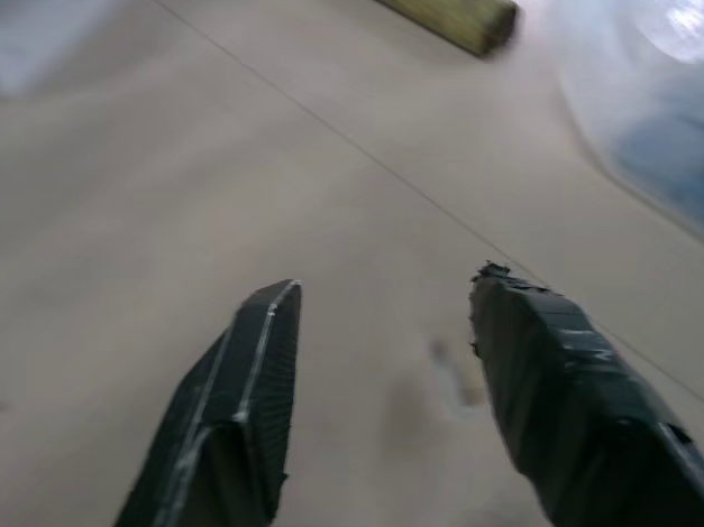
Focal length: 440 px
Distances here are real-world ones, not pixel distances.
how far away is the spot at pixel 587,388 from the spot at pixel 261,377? 46mm
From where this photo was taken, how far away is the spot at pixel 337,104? 239mm
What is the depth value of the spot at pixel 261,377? 65mm
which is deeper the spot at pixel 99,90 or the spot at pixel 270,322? the spot at pixel 99,90
